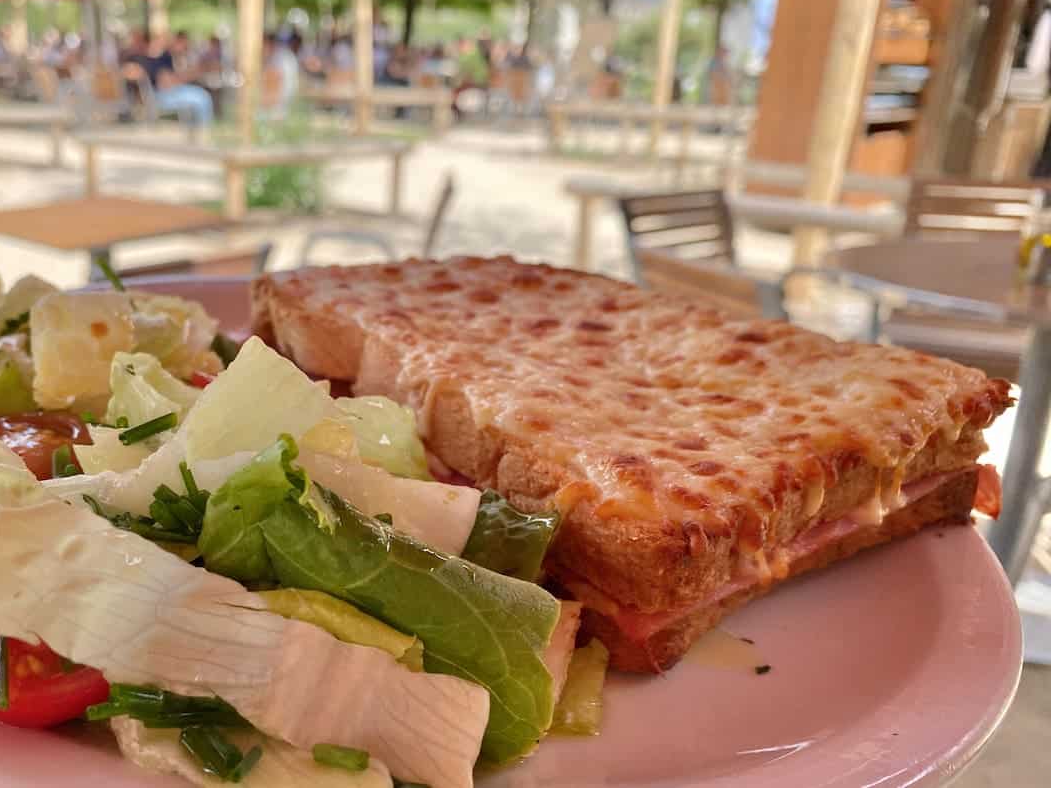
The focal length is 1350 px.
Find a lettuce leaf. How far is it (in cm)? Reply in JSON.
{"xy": [392, 589], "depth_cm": 22.5}
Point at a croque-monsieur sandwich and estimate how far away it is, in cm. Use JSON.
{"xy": [653, 427], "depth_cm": 28.4}
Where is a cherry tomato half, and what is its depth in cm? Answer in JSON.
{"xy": [25, 667], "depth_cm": 21.4}
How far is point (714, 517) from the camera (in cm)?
25.4
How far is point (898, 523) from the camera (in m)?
0.30
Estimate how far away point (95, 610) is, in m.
0.21
